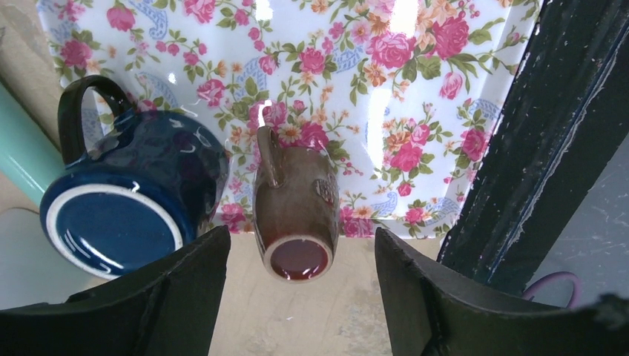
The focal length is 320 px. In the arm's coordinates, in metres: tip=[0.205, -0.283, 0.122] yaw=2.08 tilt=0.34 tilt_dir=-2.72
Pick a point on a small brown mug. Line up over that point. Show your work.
Small brown mug: at (297, 200)
Where the gripper would land: (303, 145)
Gap right in the image: about -0.004 m
Gap up in the image: about -0.013 m
Image right, in the arm's axes = (cos(yaw), sin(yaw)) = (cos(2.08), sin(2.08)) = (-0.487, 0.873)
Image up, in the arm's axes = (-sin(yaw), cos(yaw)) = (-0.873, -0.487)
Move = gap right * image right + gap up * image up = -0.004 * (-0.487, 0.873) + (-0.013) * (-0.873, -0.487) = (0.013, 0.003) m
Goal = tip + move = (0.205, -0.283) + (0.013, 0.003) = (0.218, -0.280) m
Length of the move = sqrt(0.013^2 + 0.003^2) = 0.013 m
Lined up before the move (within 0.02 m)? 0.013 < 0.02, so yes
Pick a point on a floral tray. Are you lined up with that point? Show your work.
Floral tray: at (415, 89)
Where the gripper would land: (303, 145)
Gap right in the image: about 0.081 m
Gap up in the image: about 0.041 m
Image right, in the arm's axes = (cos(yaw), sin(yaw)) = (cos(2.08), sin(2.08)) = (-0.487, 0.873)
Image up, in the arm's axes = (-sin(yaw), cos(yaw)) = (-0.873, -0.487)
Move = gap right * image right + gap up * image up = 0.081 * (-0.487, 0.873) + 0.041 * (-0.873, -0.487) = (-0.075, 0.051) m
Goal = tip + move = (0.205, -0.283) + (-0.075, 0.051) = (0.130, -0.232) m
Length of the move = sqrt((-0.075)^2 + 0.051^2) = 0.091 m
Lined up (within 0.02 m)? 0.091 >= 0.02, so no
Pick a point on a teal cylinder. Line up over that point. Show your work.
Teal cylinder: at (18, 152)
Where the gripper would land: (303, 145)
Gap right in the image: about -0.186 m
Gap up in the image: about 0.005 m (as if seen from straight overhead; perspective puts the point's pixel below the landing spot)
Image right, in the arm's axes = (cos(yaw), sin(yaw)) = (cos(2.08), sin(2.08)) = (-0.487, 0.873)
Image up, in the arm's axes = (-sin(yaw), cos(yaw)) = (-0.873, -0.487)
Move = gap right * image right + gap up * image up = -0.186 * (-0.487, 0.873) + 0.005 * (-0.873, -0.487) = (0.086, -0.165) m
Goal = tip + move = (0.205, -0.283) + (0.086, -0.165) = (0.291, -0.448) m
Length of the move = sqrt(0.086^2 + (-0.165)^2) = 0.186 m
Lined up before the move (within 0.02 m)? 0.186 >= 0.02, so no
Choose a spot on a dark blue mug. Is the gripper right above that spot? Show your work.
Dark blue mug: at (126, 200)
Where the gripper would land: (303, 145)
Gap right in the image: about -0.090 m
Gap up in the image: about 0.005 m (as if seen from straight overhead; perspective puts the point's pixel below the landing spot)
Image right, in the arm's axes = (cos(yaw), sin(yaw)) = (cos(2.08), sin(2.08)) = (-0.487, 0.873)
Image up, in the arm's axes = (-sin(yaw), cos(yaw)) = (-0.873, -0.487)
Move = gap right * image right + gap up * image up = -0.090 * (-0.487, 0.873) + 0.005 * (-0.873, -0.487) = (0.039, -0.081) m
Goal = tip + move = (0.205, -0.283) + (0.039, -0.081) = (0.244, -0.364) m
Length of the move = sqrt(0.039^2 + (-0.081)^2) = 0.090 m
Lined up (within 0.02 m)? 0.090 >= 0.02, so no
